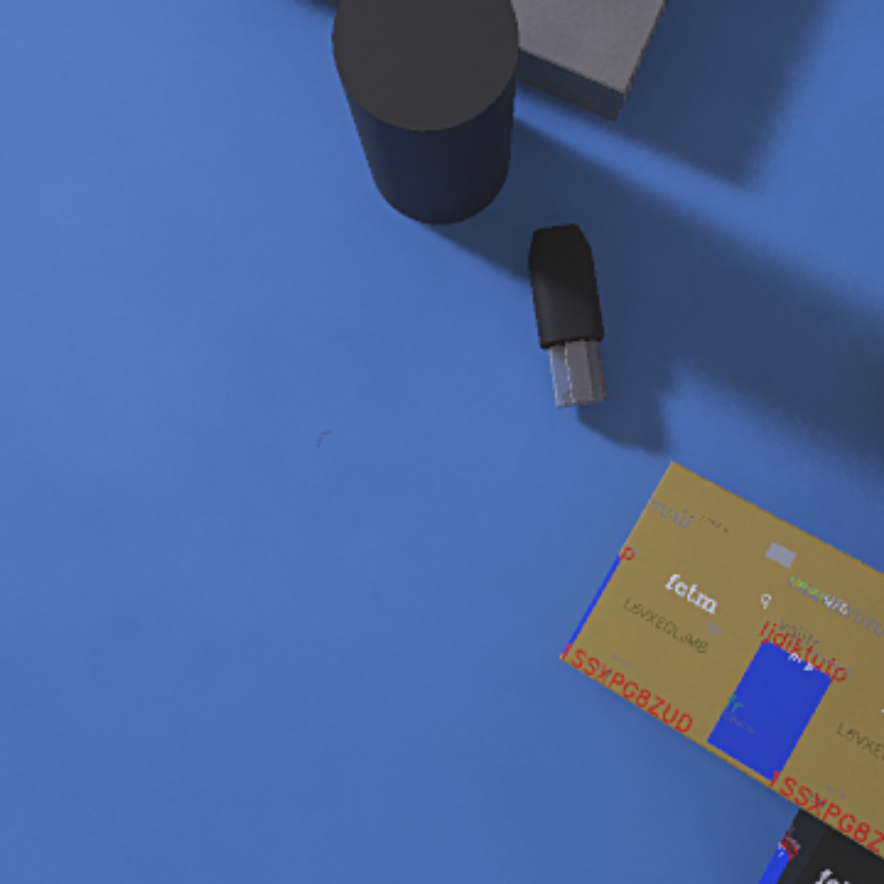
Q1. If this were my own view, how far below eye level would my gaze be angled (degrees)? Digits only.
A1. 86

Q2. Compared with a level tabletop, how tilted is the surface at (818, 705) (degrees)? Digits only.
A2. 16

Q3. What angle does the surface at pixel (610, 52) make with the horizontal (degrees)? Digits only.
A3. 0

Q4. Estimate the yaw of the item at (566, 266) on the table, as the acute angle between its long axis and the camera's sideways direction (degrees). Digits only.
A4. 82

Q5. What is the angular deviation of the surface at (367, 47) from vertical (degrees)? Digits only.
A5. 90

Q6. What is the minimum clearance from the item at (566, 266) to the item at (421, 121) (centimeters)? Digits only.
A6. 1.4

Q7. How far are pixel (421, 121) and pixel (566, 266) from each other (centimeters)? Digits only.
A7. 6.6

